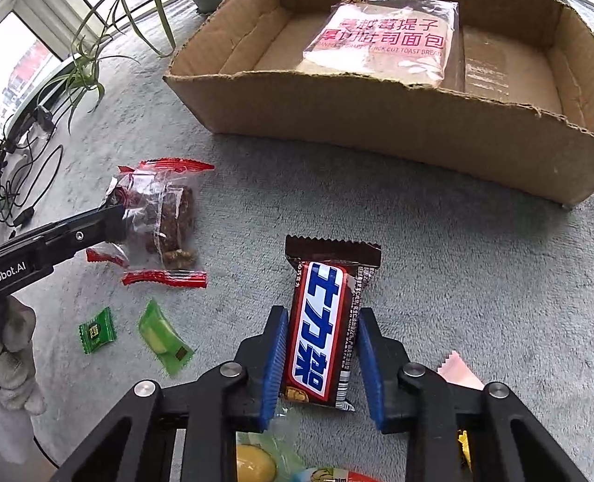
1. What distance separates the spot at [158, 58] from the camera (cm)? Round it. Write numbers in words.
Twenty-nine centimetres.
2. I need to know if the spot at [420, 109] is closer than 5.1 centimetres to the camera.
No.
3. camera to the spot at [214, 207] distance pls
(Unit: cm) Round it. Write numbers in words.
Seventeen centimetres.
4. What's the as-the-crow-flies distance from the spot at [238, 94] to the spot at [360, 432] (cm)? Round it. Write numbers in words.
Seventeen centimetres.
